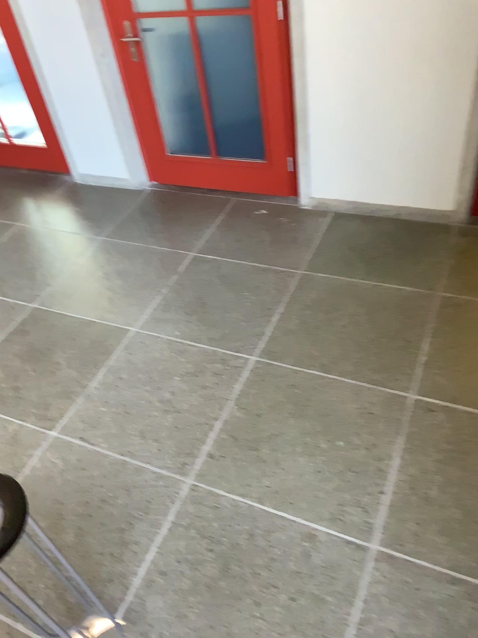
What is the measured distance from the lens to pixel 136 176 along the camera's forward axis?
12.6 feet

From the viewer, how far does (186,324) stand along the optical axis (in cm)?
276

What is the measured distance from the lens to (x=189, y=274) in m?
3.06

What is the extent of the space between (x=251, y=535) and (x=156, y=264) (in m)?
1.77

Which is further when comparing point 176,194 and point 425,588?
point 176,194

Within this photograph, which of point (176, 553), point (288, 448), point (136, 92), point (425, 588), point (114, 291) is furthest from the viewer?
point (136, 92)

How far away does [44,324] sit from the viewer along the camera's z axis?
292 cm

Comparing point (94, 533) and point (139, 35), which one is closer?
point (94, 533)

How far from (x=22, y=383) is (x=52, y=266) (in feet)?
3.16

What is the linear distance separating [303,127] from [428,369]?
1.58m

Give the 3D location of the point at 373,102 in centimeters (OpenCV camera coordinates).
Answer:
(72, -112, 282)

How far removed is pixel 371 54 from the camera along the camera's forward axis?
8.73 ft

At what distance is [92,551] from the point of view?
6.31 feet

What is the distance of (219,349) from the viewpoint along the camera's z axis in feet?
8.52

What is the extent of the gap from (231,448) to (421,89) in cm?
200

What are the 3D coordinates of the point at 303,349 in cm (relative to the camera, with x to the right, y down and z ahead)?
(31, 17, 252)

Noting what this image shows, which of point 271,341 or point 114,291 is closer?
point 271,341

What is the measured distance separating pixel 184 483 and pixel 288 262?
56.7 inches

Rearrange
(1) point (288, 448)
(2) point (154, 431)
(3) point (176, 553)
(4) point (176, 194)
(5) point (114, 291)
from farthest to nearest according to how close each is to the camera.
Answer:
(4) point (176, 194)
(5) point (114, 291)
(2) point (154, 431)
(1) point (288, 448)
(3) point (176, 553)

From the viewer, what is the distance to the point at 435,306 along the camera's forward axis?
2.60m

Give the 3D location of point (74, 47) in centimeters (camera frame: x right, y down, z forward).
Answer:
(-103, -166, 332)

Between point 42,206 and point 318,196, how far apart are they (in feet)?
6.70

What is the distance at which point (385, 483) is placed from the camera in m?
1.97
